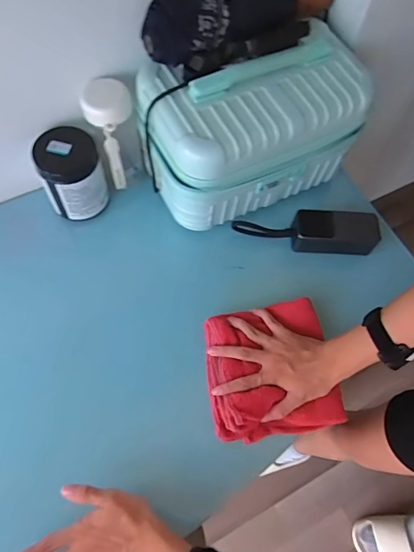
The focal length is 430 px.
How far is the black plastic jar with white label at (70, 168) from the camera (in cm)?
65.4
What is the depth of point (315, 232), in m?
0.66
